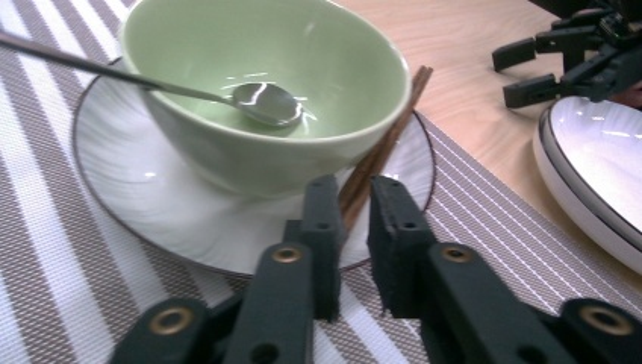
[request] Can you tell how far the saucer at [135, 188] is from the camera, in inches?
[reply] 6.0 inches
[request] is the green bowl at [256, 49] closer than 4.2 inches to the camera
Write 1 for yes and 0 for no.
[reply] 0
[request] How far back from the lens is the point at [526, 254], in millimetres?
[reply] 200 millimetres
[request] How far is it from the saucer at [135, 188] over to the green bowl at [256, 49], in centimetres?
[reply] 10.3 centimetres
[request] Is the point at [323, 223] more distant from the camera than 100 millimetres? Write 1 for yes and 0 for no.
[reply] 0
